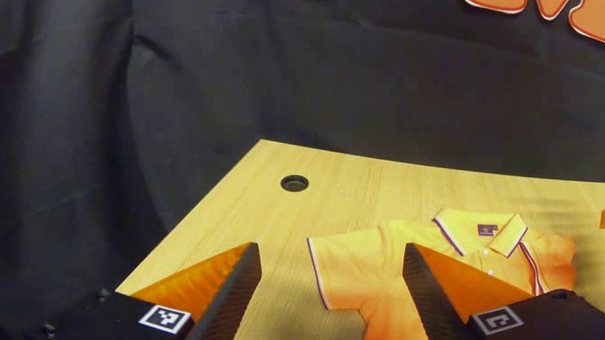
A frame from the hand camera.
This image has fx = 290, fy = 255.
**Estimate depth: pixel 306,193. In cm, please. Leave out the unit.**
57.9

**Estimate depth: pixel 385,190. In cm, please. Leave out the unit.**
58.6

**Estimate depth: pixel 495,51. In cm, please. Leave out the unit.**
41.5

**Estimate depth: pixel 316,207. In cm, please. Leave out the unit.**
54.2

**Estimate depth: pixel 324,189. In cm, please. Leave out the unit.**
59.0

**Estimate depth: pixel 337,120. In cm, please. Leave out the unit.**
63.3

